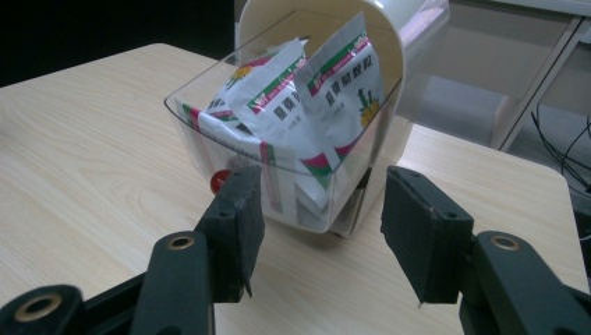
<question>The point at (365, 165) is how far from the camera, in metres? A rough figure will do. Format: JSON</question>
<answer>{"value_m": 0.21}</answer>
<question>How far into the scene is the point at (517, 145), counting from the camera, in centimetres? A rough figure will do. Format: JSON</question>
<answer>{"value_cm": 159}</answer>
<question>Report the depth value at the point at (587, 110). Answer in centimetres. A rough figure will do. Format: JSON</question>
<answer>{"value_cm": 124}</answer>
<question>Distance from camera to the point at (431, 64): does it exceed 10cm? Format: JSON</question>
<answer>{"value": true}</answer>
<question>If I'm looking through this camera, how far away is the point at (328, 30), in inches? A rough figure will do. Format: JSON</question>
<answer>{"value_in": 11}</answer>
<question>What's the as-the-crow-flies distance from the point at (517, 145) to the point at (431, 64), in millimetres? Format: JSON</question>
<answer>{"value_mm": 1688}</answer>
